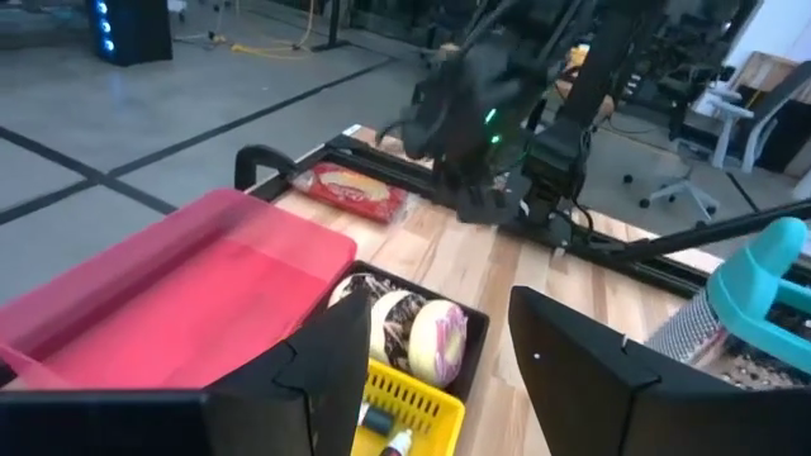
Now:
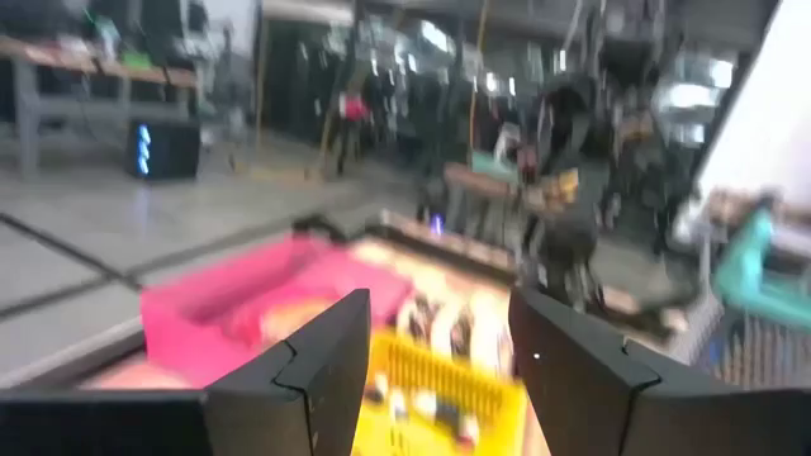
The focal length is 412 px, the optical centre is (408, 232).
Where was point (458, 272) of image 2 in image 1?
[430, 203]
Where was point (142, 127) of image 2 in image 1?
[99, 2]
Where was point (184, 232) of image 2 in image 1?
[165, 124]
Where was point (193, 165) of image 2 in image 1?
[166, 42]
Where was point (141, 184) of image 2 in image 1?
[111, 68]
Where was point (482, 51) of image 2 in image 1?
out of view
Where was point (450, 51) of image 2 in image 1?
out of view
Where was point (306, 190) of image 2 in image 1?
[295, 69]
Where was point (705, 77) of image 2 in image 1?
out of view
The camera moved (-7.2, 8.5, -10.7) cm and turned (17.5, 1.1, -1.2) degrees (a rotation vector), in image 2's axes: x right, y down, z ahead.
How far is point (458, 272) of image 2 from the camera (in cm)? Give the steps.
In image 1: (430, 203)
Lens distortion: small
With the camera's turn undone = (430, 203) rotated by (-17.5, -1.1, 1.2) degrees = (422, 331)
Disparity in y = 331 - 272 = 59 px
Pixels from centre = 331 - 232 = 99 px
Depth = (focal length * move down - pixels from centre * move ahead) / disparity = (412 * 8.5 - 99 * (-10.7)) / 59 = (3502 - (-1059.3)) / 59 = 4561.3 / 59 = 77.3 cm
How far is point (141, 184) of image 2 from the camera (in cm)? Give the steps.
In image 1: (111, 68)
Lens distortion: small
With the camera's turn undone = (111, 68) rotated by (-17.5, -1.1, 1.2) degrees = (123, 195)
Disparity in x = 123 - 141 = -18 px
Pixels from centre = 123 - 408 = -285 px
Depth = (focal length * move right - pixels from centre * move ahead) / disparity = (412 * (-7.2) - (-285) * (-10.7)) / (-18) = (-2966.4 - 3049.5) / (-18) = -6015.9 / (-18) = 334.2 cm
